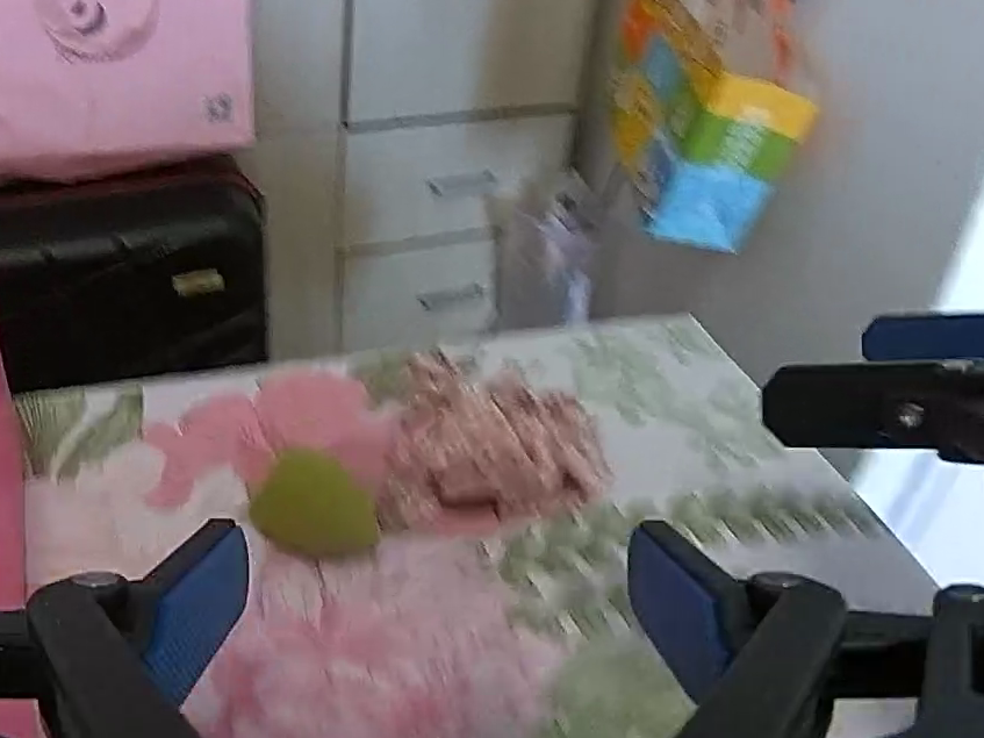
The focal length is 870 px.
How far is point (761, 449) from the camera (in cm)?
43.1
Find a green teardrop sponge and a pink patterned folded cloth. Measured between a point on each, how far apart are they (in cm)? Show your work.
Green teardrop sponge: pixel (311, 506), depth ≈ 33.5 cm
Pink patterned folded cloth: pixel (496, 449), depth ≈ 34.3 cm
Difference in the image plane ≈ 7.6 cm
Depth difference = 34.3 - 33.5 = 0.8 cm
Straight-line distance = sqrt(difference in the image plane^2 + depth difference^2) = sqrt(7.6^2 + 0.8^2) = 7.6 cm
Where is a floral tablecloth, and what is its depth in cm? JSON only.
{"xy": [422, 663], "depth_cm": 31.0}
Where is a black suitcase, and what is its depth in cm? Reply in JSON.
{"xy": [113, 279], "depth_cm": 81.6}
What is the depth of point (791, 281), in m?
0.843
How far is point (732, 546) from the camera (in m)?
0.372
